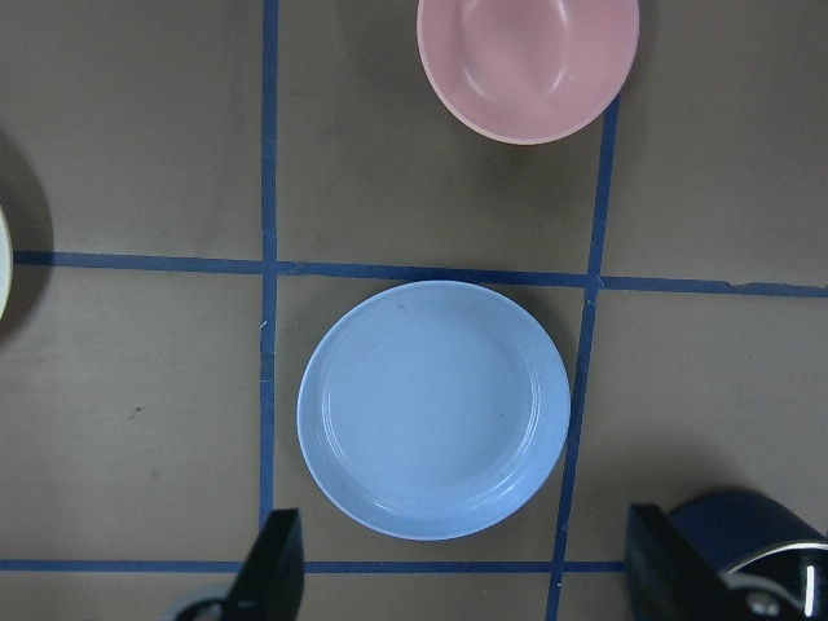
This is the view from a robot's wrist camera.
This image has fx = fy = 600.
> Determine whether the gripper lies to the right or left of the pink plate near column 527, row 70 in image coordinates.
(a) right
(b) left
(b)
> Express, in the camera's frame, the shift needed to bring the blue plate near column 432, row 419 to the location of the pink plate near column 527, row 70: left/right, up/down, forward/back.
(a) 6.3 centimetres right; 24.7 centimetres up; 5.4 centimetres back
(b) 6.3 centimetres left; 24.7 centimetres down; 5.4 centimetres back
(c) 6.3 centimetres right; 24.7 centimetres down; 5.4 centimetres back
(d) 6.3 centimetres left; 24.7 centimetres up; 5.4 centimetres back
(a)
